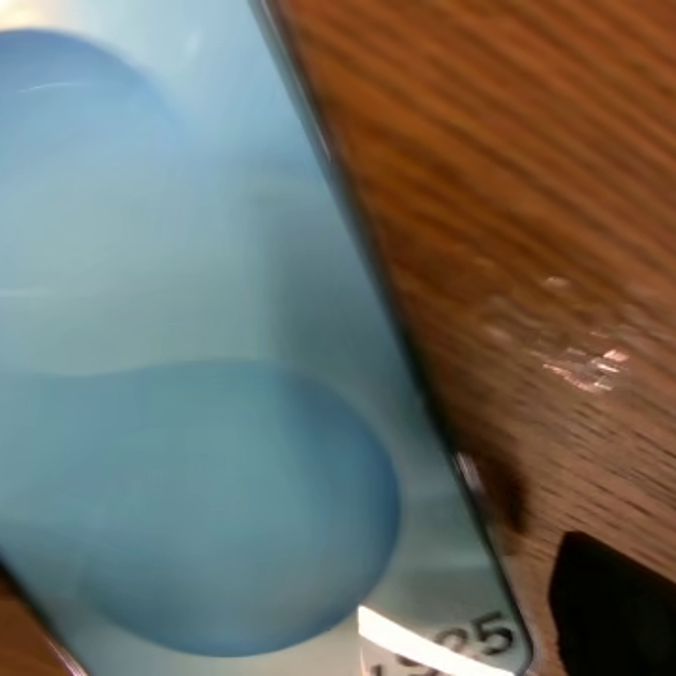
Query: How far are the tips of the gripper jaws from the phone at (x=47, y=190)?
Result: About 63 mm
